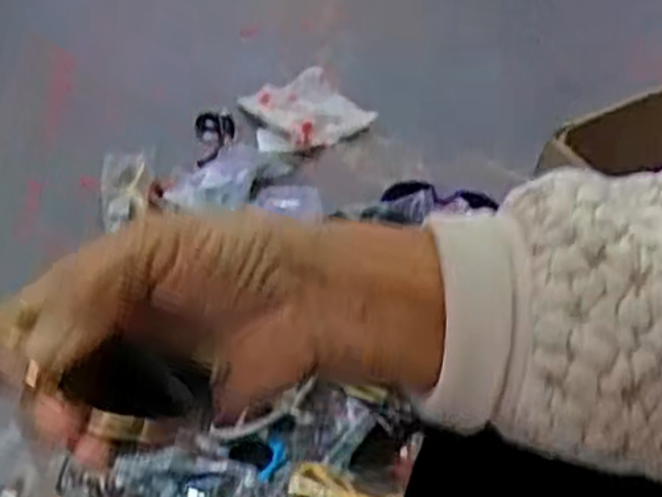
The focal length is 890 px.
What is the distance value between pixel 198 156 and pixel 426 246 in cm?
81.6

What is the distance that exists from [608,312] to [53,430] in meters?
0.17

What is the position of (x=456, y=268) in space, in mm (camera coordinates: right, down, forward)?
(42, 7, 301)

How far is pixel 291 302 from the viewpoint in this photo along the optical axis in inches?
11.45

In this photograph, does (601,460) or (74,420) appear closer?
(74,420)

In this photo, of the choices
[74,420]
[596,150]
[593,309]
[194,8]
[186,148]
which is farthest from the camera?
[194,8]

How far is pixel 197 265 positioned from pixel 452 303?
0.284 feet

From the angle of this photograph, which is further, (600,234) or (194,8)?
(194,8)

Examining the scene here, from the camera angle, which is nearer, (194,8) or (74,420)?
(74,420)

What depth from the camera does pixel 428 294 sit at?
0.988 feet

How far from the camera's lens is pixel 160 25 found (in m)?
1.45

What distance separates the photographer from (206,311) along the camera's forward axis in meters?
0.28

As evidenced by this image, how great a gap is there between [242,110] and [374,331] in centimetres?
88.9

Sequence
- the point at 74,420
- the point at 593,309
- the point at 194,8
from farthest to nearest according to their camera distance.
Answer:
the point at 194,8 → the point at 593,309 → the point at 74,420

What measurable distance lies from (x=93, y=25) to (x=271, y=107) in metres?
0.53

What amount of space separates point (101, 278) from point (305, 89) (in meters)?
0.98

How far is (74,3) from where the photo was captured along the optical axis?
1.51 metres

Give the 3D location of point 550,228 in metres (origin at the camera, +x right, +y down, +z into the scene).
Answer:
(0.074, -0.007, 0.303)

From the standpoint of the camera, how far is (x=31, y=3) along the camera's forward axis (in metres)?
1.55

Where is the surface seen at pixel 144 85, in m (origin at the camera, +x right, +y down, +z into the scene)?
(-0.332, -0.291, 1.590)

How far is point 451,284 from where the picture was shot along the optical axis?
30.0 cm

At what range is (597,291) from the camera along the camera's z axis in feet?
0.94

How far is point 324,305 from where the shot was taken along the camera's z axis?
0.974 feet
